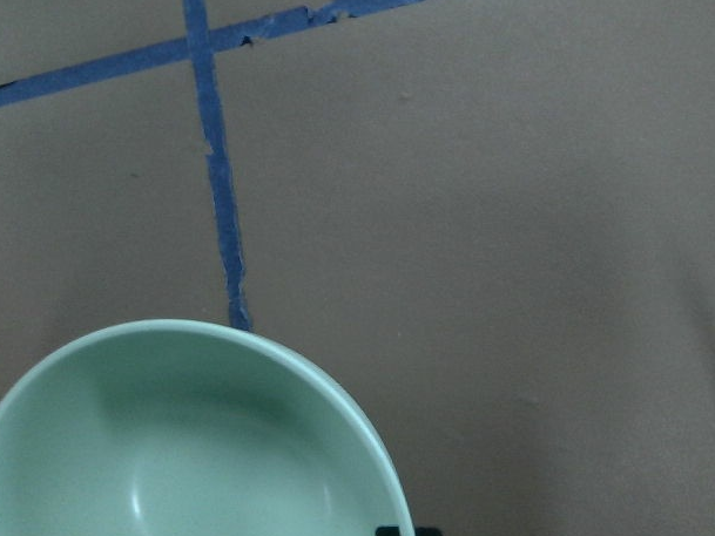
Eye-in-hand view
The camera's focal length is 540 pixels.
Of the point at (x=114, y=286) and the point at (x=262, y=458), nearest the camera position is the point at (x=262, y=458).
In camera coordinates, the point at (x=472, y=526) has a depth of 20.4 centimeters.
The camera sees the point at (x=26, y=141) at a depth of 24.1 centimeters.
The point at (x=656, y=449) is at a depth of 19.4 centimeters.
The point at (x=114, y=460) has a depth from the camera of 19.4 centimeters.
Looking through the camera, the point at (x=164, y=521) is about 19.8 centimeters away.
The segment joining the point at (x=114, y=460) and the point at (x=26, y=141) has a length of 14.6 centimeters.
